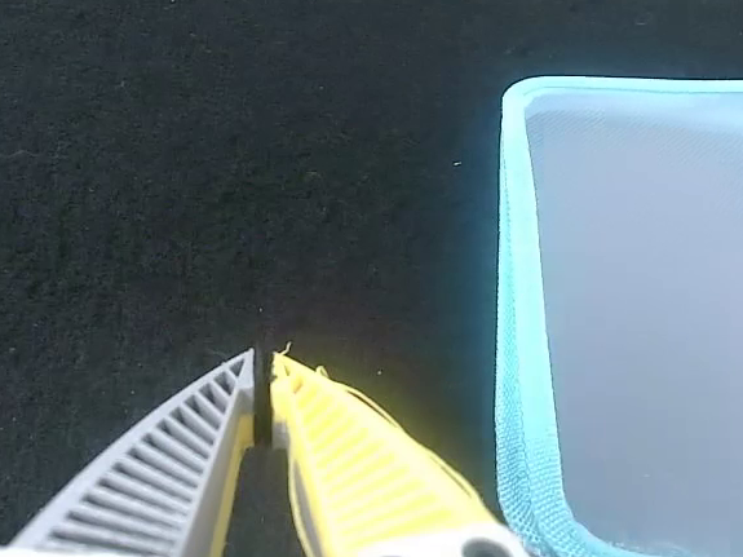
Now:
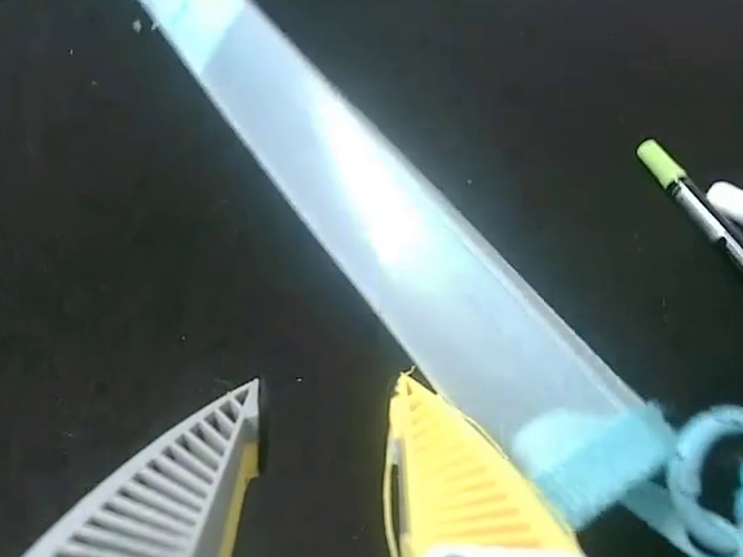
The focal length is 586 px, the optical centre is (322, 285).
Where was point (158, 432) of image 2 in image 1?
hidden
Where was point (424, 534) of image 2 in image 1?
on the gripper
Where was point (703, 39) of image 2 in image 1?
out of view
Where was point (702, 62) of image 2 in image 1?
out of view
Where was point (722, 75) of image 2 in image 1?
out of view
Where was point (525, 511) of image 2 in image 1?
on the gripper
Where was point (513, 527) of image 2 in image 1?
on the gripper
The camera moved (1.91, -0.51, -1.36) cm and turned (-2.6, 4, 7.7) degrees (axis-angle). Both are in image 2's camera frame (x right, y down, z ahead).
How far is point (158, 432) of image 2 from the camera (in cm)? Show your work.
Same point in image 1: hidden, so can't triangulate
Depth by eye ~ 21.6 cm
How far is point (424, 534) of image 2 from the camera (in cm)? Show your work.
Same point in image 1: it moves with the camera, so can't triangulate
Depth by eye ~ 8.3 cm
